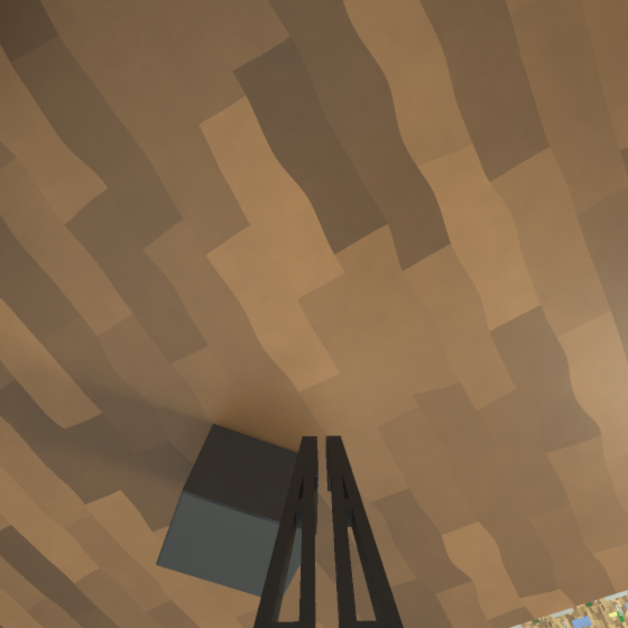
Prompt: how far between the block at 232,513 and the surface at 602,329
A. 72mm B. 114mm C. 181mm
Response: C.

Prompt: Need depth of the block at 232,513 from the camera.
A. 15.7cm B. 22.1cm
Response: A.

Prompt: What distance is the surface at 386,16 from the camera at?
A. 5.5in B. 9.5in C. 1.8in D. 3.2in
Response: A.

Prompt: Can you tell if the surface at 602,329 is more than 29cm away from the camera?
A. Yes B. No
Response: B.

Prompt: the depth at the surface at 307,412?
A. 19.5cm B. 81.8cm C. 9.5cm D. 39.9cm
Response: A.

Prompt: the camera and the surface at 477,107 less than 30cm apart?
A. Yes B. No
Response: A.

